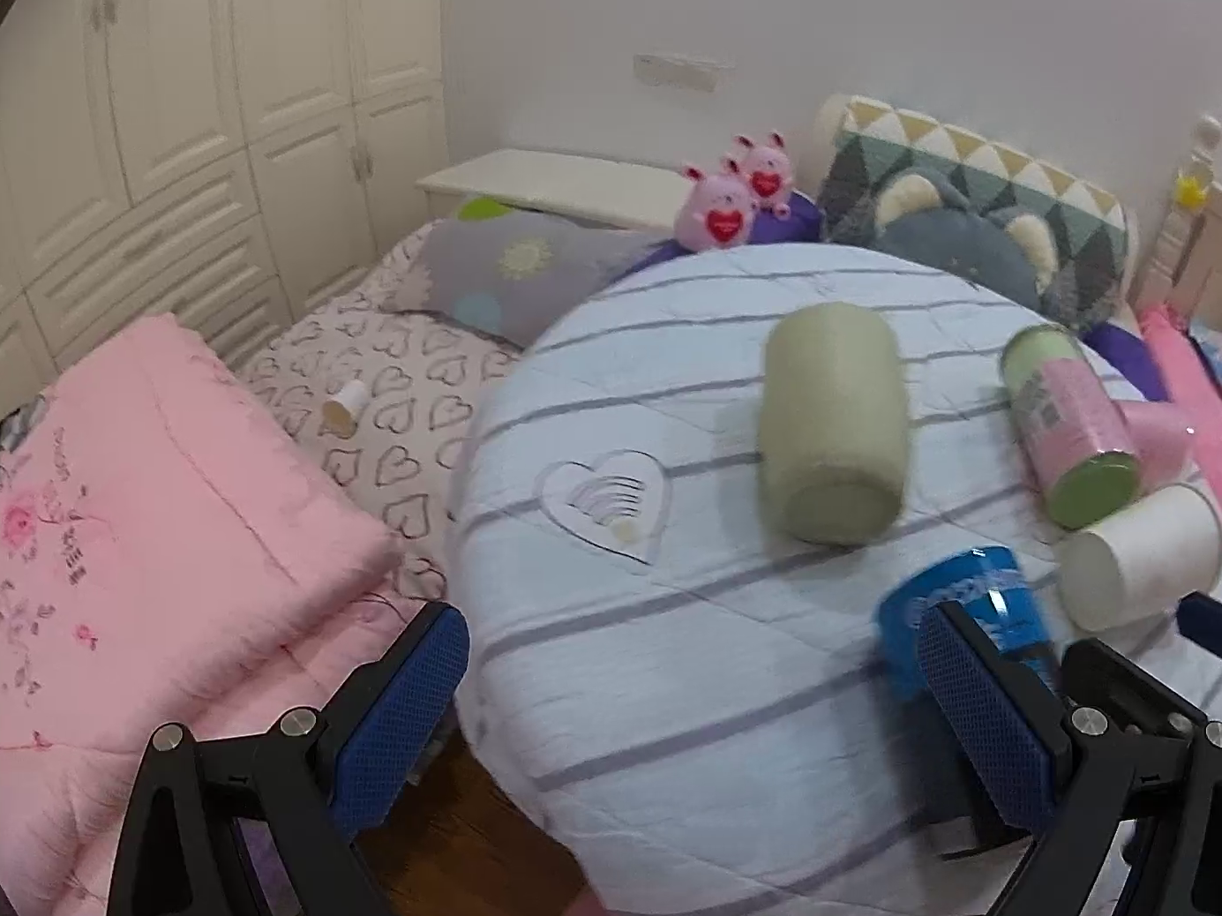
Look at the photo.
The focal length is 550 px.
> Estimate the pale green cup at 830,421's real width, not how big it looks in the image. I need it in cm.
~7.1 cm
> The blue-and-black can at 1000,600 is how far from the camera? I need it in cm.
~16.2 cm
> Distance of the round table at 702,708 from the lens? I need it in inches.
~7.4 in
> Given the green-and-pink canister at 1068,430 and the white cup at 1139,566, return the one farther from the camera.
the green-and-pink canister
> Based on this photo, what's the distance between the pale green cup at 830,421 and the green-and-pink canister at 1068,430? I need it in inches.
~6.2 in
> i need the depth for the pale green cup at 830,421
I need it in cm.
~22.3 cm
